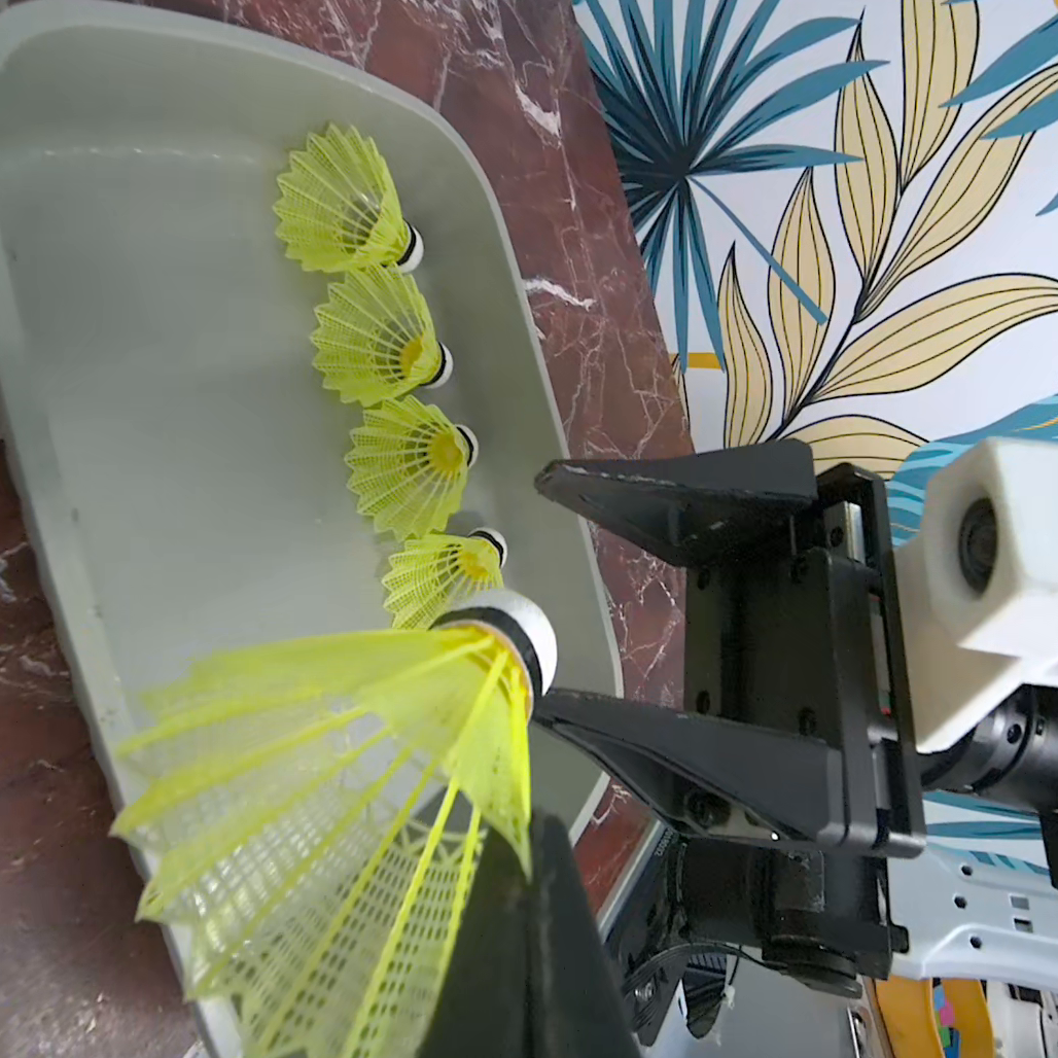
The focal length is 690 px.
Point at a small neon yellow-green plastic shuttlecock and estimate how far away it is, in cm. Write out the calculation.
Pixel: (438, 568)
Endpoints: (387, 595), (505, 550)
Span in the image = √((505 − 387)² + (595 − 550)²) = 126 px
Physical span ≈ 6.8 cm
Distance from the camera = focal length × physical span ÷ span in the image = 690 × 6.8 ÷ 126 = 37.2 cm
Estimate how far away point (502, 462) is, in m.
0.411
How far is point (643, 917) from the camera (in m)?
0.465
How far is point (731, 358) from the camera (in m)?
0.727
